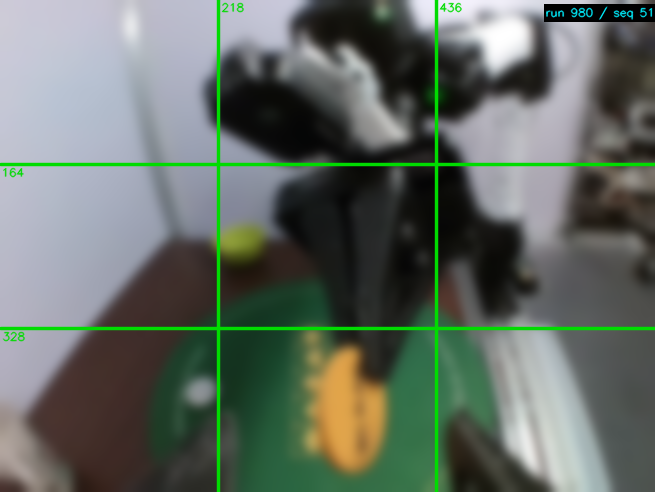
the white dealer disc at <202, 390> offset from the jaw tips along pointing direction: 25.0 centimeters
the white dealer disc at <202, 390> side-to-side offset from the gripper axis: left 19.5 centimeters
